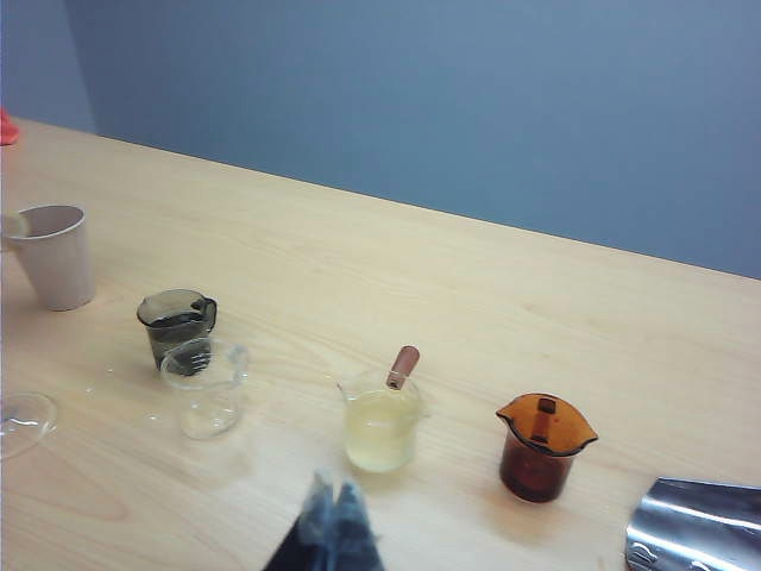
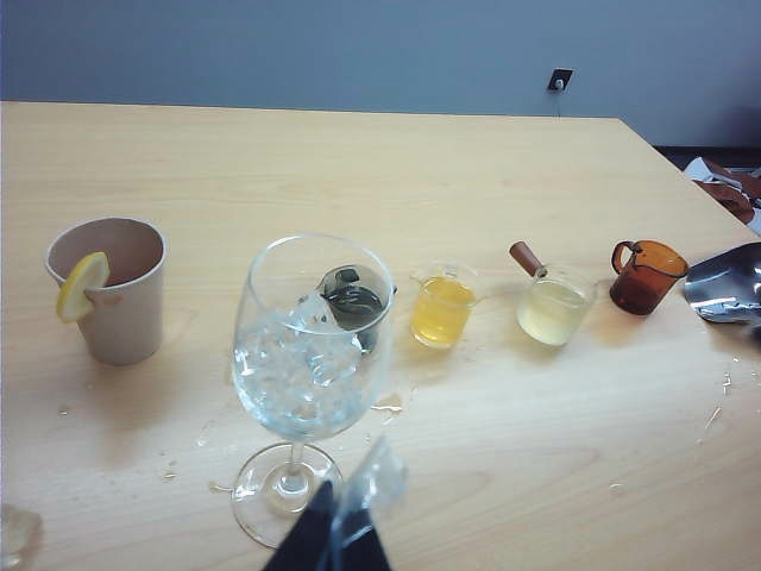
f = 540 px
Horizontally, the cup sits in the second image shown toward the right.
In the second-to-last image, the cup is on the left.
